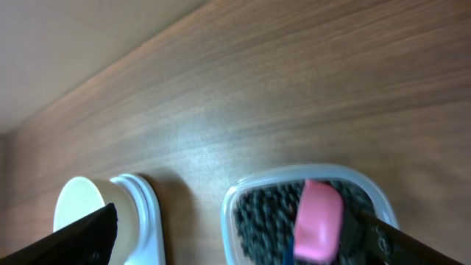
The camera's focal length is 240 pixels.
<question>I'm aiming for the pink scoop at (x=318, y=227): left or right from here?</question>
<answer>Going by the photo, right.</answer>
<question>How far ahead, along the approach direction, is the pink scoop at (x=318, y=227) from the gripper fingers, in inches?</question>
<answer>Approximately 3.3 in.</answer>
